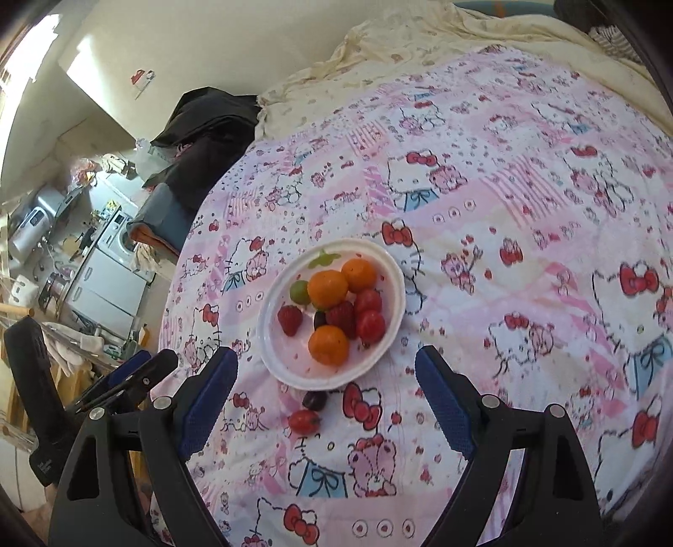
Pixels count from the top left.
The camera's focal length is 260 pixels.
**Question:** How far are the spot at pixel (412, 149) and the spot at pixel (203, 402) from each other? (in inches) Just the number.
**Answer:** 17.3

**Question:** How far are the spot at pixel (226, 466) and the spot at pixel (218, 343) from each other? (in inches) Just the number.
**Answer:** 7.7

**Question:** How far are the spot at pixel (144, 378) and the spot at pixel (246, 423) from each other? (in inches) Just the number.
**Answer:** 6.9

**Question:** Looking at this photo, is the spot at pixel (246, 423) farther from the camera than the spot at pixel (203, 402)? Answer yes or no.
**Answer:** Yes

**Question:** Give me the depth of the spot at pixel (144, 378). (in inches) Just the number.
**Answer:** 5.7

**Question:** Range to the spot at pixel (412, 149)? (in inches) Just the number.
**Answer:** 14.8

